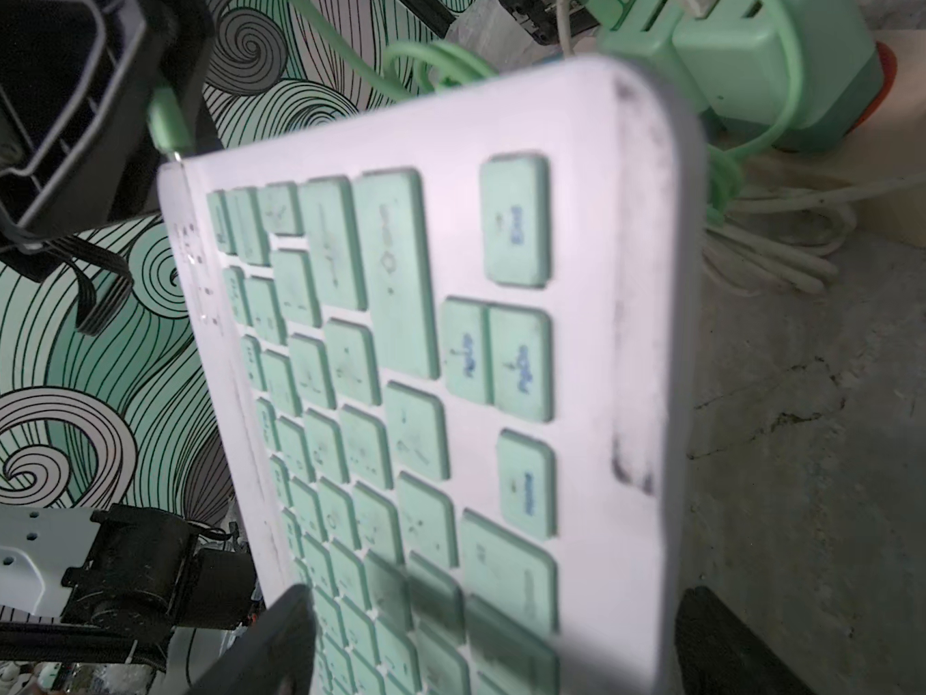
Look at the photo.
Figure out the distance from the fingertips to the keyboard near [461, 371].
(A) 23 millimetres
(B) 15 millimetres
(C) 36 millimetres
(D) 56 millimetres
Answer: D
